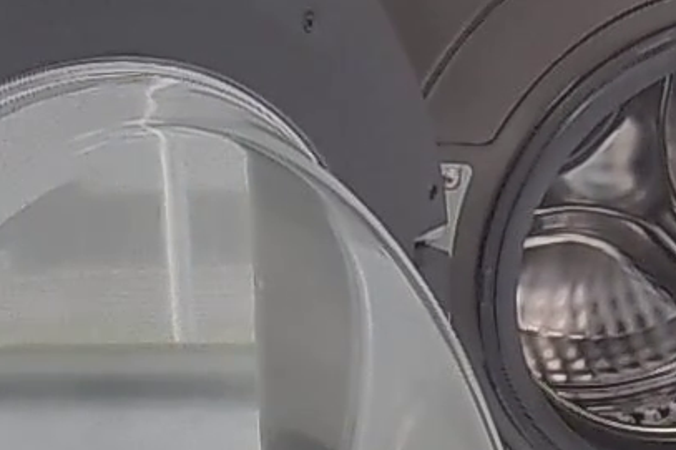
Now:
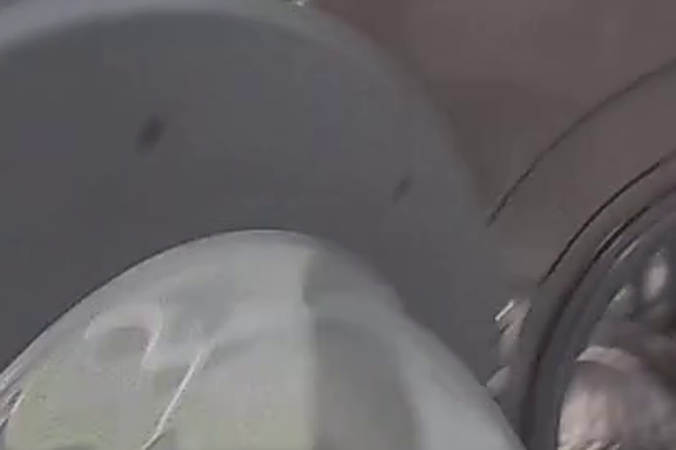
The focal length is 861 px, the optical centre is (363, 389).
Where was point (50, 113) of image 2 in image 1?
out of view
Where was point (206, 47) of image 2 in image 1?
out of view
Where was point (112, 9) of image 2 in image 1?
out of view
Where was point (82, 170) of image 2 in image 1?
out of view
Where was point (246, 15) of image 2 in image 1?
out of view
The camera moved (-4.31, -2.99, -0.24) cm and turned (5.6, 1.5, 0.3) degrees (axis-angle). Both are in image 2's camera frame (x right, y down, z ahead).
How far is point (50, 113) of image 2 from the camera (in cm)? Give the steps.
Same point in image 1: out of view, so can't triangulate
Depth ~ 18.4 cm
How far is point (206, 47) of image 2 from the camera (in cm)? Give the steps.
Same point in image 1: out of view, so can't triangulate
Depth ~ 21.8 cm
